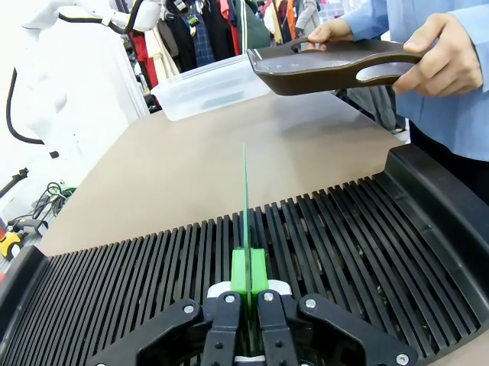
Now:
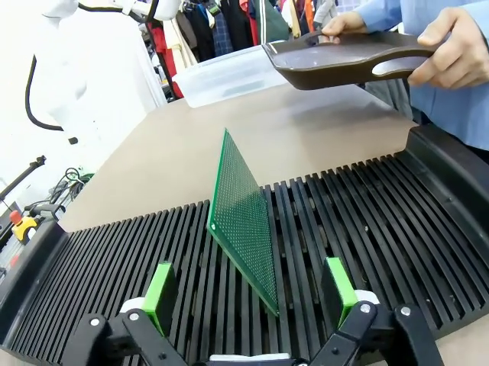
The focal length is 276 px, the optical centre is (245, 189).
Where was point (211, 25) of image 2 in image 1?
[192, 33]
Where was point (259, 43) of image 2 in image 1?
[240, 51]
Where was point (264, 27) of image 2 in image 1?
[246, 34]
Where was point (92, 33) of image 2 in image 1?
[74, 42]
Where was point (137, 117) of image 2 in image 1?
[119, 126]
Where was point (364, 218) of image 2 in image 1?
[339, 248]
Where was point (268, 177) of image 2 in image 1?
[244, 200]
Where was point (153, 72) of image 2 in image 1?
[134, 81]
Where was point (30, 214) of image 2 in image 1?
[13, 229]
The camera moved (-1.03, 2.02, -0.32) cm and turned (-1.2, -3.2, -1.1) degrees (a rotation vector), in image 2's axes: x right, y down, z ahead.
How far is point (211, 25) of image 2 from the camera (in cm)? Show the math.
In image 1: (192, 33)
Lens distortion: too large to triangulate
Depth by eye: about 157.8 cm
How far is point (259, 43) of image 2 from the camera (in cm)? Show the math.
In image 1: (240, 51)
Lens distortion: too large to triangulate
Depth by eye: about 159.3 cm
